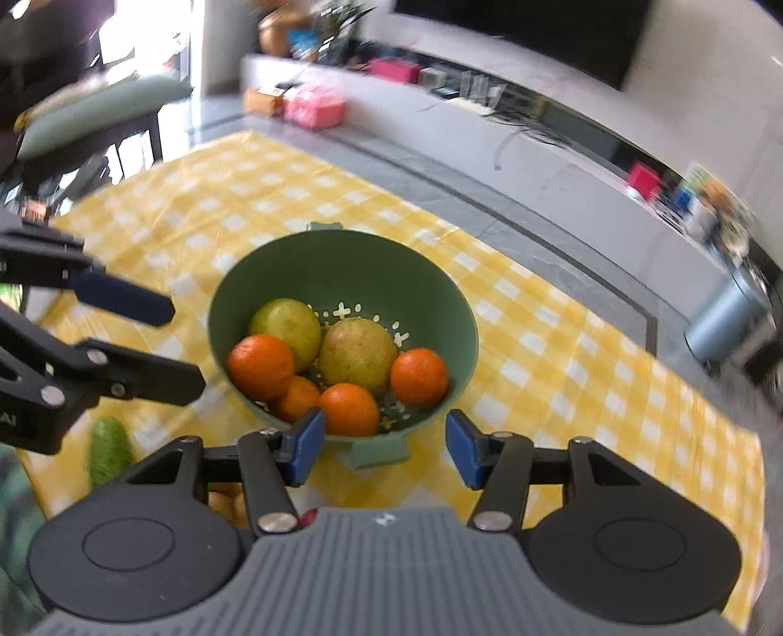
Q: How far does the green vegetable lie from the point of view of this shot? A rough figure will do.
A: The picture puts the green vegetable at a depth of 197 mm.
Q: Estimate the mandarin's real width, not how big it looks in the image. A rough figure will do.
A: The mandarin measures 42 mm across.
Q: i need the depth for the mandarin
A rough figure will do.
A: The mandarin sits 250 mm from the camera.
